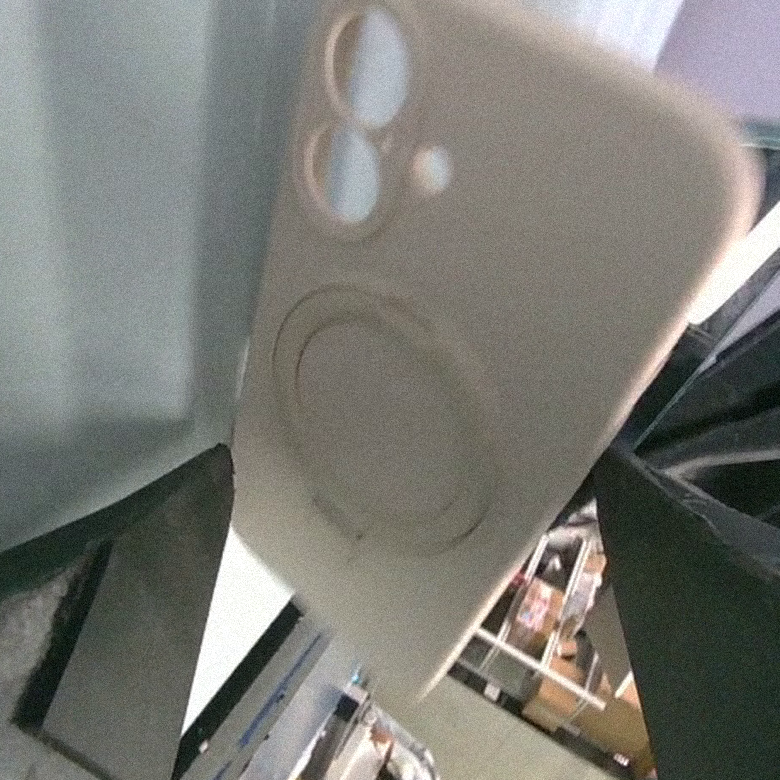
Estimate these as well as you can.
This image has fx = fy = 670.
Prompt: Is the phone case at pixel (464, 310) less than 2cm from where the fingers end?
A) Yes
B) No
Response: B

